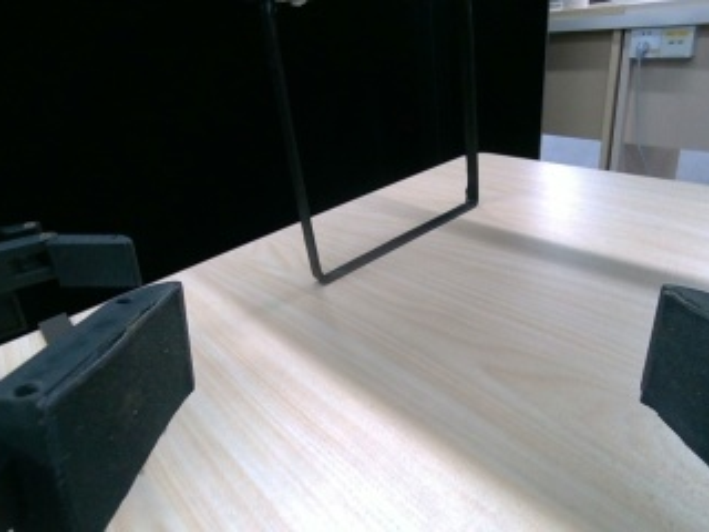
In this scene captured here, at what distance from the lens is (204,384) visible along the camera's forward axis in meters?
0.29

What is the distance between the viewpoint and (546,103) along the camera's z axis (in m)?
1.75

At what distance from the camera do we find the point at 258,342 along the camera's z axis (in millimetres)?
326

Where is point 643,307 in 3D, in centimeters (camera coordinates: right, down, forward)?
(18.7, 2.6, 30.4)

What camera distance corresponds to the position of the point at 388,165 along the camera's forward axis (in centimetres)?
132.9

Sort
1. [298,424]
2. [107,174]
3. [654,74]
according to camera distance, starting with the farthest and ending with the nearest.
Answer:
[654,74]
[107,174]
[298,424]

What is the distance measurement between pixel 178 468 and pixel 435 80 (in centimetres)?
122.8

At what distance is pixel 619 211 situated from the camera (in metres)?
0.43

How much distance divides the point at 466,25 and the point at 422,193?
0.18 meters

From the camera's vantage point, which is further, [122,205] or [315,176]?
[315,176]

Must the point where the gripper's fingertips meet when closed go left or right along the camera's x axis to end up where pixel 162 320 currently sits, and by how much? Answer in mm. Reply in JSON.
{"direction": "left", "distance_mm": 45}

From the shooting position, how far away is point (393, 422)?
248 millimetres

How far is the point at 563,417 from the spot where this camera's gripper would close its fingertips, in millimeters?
168

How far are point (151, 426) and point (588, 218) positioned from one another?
43.3 centimetres

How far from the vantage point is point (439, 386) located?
0.27m

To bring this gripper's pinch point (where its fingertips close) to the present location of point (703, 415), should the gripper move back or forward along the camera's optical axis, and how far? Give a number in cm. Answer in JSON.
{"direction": "back", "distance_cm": 3.6}

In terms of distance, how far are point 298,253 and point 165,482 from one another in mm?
241

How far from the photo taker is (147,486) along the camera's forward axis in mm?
233

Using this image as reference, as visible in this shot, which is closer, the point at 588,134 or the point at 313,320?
the point at 313,320

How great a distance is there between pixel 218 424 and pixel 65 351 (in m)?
0.21

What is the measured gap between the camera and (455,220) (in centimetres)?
46.1

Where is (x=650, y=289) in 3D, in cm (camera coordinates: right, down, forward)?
(20.2, 1.6, 32.1)

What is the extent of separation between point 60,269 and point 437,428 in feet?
0.65

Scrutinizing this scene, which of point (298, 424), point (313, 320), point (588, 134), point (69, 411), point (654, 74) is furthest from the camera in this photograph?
point (588, 134)

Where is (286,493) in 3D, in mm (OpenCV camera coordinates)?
(-30, 103, 219)

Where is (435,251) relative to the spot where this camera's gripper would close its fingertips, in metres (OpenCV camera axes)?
(0.057, -0.019, 0.298)
